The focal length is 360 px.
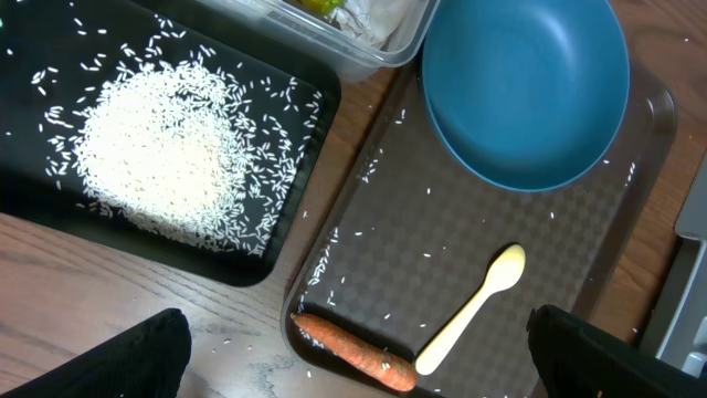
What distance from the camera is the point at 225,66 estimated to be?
0.299 meters

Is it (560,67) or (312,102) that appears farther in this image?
(560,67)

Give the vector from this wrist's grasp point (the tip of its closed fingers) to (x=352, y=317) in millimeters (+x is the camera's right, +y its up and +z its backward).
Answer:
(-2, -77, -240)

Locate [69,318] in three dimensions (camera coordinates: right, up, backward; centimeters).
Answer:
(-23.5, -9.7, -29.0)

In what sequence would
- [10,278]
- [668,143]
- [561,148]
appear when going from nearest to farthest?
[10,278], [561,148], [668,143]

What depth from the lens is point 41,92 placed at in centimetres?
27.3

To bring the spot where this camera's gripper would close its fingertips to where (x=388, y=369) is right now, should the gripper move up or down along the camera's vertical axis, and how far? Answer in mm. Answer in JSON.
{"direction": "down", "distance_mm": 121}

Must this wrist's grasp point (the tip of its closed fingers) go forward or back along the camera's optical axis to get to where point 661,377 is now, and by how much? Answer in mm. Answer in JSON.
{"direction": "back", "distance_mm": 37}

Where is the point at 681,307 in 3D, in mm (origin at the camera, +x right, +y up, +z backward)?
(342, -114, -373)

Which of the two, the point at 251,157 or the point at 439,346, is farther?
the point at 439,346

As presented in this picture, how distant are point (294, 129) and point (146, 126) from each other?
0.119 m

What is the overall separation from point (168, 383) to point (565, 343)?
9.3cm

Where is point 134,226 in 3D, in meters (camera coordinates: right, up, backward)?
(-0.182, -0.022, -0.293)

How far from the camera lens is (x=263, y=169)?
12.24 inches

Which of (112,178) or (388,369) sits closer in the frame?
(112,178)

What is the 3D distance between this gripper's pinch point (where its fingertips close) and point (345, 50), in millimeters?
205

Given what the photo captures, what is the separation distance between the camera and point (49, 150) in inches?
10.90

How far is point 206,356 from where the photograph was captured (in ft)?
1.026

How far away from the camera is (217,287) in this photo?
31.2 centimetres

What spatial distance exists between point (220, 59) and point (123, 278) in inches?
7.86

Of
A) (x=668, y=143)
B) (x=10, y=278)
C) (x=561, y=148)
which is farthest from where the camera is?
(x=668, y=143)

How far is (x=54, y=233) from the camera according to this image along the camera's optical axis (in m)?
0.284

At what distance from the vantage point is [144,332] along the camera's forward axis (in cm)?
7.7

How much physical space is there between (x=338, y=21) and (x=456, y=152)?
0.148 meters

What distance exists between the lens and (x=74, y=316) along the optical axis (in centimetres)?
29.1

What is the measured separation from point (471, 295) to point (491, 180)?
122 mm

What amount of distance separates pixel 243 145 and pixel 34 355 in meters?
0.238
